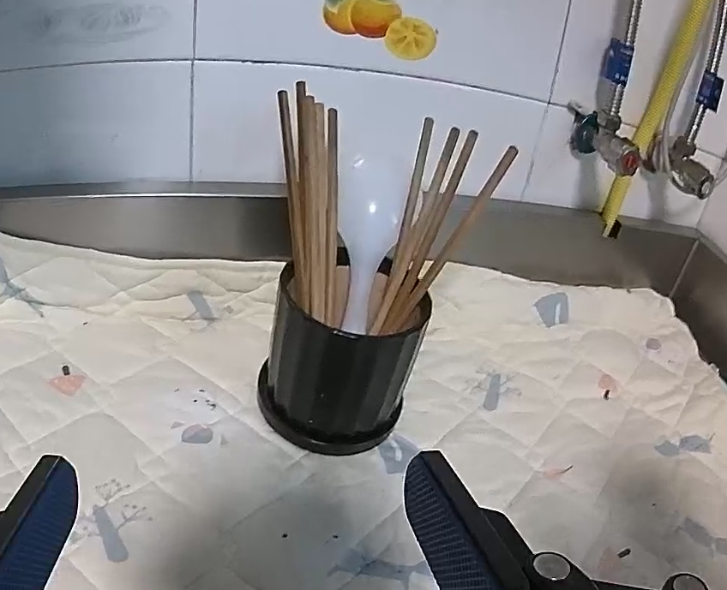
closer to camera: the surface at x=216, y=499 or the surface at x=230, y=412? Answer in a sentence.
It looks like the surface at x=216, y=499 is nearer.
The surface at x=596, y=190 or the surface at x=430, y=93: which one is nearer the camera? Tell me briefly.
The surface at x=430, y=93.
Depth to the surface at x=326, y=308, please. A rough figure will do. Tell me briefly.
Depth: 0.38 meters.
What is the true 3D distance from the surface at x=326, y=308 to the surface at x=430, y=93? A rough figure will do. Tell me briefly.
roughly 0.22 meters
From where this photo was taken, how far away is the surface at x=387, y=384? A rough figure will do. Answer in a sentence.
It's about 0.35 meters away.
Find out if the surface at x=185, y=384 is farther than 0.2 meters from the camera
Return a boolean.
true
